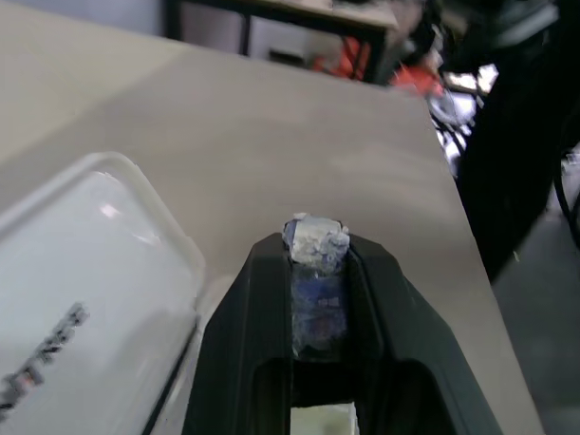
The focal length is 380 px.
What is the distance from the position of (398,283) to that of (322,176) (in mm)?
273

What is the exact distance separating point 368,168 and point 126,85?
0.296 meters

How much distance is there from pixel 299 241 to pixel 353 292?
0.054 feet

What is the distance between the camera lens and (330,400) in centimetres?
7.1

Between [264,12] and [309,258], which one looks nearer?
[309,258]

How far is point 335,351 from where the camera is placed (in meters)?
0.070

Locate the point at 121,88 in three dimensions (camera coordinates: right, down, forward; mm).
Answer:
(-193, -148, 427)

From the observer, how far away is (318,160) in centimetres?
36.2

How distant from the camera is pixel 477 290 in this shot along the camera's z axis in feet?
0.841

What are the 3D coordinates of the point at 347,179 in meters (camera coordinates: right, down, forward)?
(0.053, -0.035, 0.342)

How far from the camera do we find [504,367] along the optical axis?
8.21 inches

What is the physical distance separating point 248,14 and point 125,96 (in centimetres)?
74.7

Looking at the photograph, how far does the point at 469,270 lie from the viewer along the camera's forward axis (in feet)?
0.891

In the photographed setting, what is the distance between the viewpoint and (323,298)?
0.076m

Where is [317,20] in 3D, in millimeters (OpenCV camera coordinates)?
(72, -513, 973)

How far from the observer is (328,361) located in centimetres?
6.9

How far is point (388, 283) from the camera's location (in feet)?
0.229

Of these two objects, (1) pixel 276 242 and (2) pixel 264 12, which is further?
(2) pixel 264 12

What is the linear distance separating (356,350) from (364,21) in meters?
1.020
